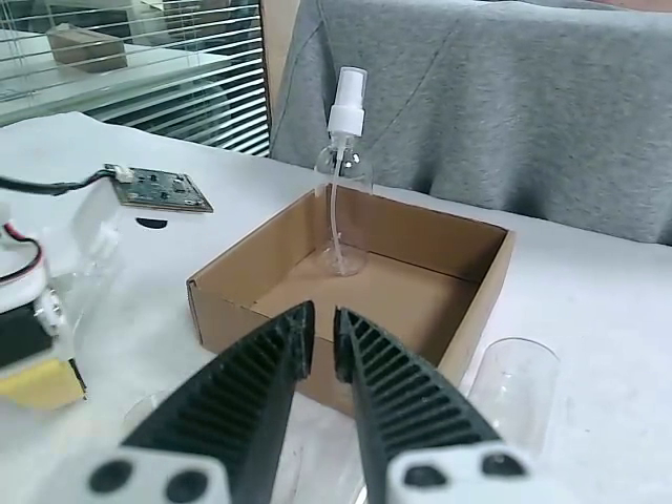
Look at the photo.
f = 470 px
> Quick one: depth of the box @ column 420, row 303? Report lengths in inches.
13.7 inches
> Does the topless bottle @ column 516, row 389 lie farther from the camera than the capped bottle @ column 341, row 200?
Nope
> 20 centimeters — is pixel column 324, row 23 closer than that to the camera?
Nope
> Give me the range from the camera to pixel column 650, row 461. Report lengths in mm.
247 millimeters
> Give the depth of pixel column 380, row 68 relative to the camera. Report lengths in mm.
463 millimeters
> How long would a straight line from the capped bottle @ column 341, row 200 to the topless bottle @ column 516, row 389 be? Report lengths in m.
0.171 meters
